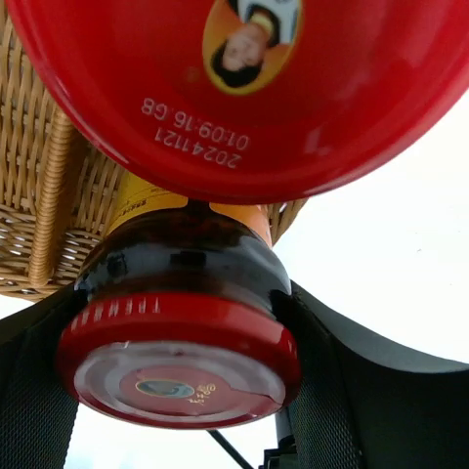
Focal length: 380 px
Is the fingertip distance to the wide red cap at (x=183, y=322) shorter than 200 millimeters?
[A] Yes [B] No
A
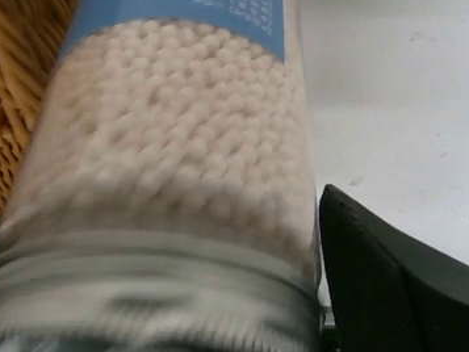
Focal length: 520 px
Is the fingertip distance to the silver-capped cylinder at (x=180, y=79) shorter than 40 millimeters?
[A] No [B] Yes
A
